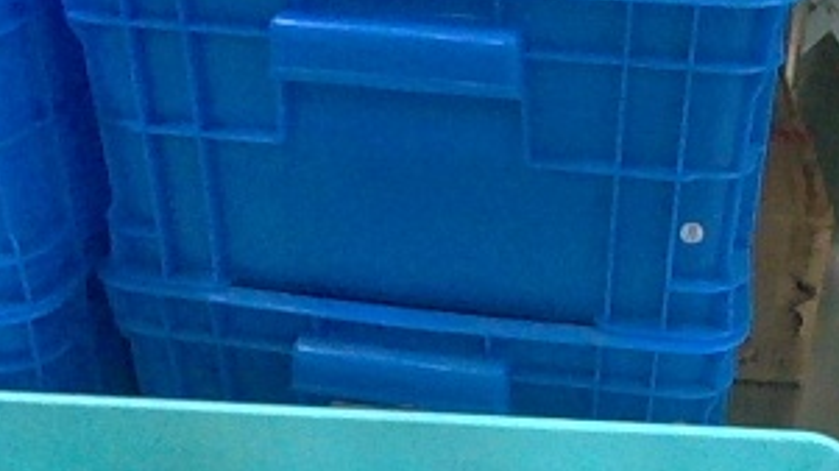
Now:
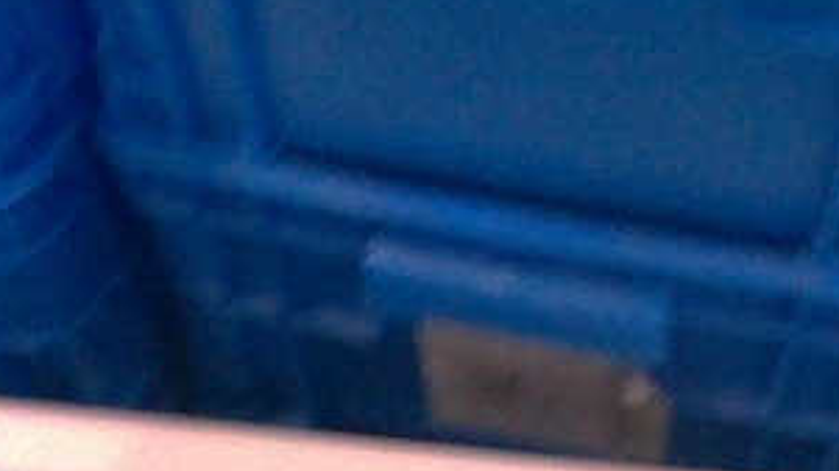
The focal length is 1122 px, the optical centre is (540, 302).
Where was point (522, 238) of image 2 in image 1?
[405, 326]
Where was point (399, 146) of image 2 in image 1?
[319, 268]
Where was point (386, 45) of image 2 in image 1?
[310, 193]
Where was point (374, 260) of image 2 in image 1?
[301, 350]
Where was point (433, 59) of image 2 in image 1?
[341, 200]
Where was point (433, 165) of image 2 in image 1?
[342, 281]
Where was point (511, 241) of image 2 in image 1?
[397, 329]
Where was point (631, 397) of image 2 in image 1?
hidden
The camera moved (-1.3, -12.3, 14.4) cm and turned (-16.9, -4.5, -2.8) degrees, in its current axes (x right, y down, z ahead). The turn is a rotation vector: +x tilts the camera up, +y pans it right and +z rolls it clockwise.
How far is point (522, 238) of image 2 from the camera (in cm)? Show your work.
In image 1: (405, 326)
Lens distortion: small
With the camera's turn undone = (405, 326) rotated by (16.9, 4.5, 2.8) degrees = (498, -17)
Disparity in y = -17 - 238 = -255 px
Pixels from centre = -17 - 302 = -319 px
Depth = (focal length × move down - pixels from centre × move ahead) / disparity = (1122 × (-12.3) - (-319) × 14.4) / (-255) = (-13800.6 - (-4593.6)) / (-255) = -9207 / (-255) = 36.1 cm
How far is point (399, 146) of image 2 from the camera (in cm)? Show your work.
In image 1: (319, 268)
Lens distortion: small
With the camera's turn undone = (319, 268) rotated by (16.9, 4.5, 2.8) degrees = (411, -83)
Disparity in y = -83 - 146 = -229 px
Pixels from centre = -83 - 302 = -385 px
Depth = (focal length × move down - pixels from centre × move ahead) / disparity = (1122 × (-12.3) - (-385) × 14.4) / (-229) = (-13800.6 - (-5544)) / (-229) = -8256.6 / (-229) = 36.1 cm
